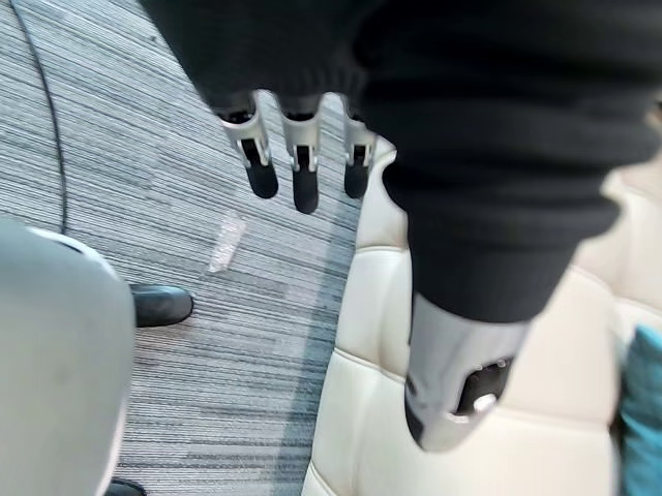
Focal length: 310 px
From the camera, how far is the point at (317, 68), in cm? approx. 6.6 centimeters
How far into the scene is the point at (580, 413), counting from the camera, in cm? approx. 36.7 centimeters
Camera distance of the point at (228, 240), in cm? approx. 59.7 centimeters
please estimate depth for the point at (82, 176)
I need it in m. approx. 0.506 meters
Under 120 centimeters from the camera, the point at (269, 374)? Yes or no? yes
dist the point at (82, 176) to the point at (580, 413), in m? approx. 0.779 meters
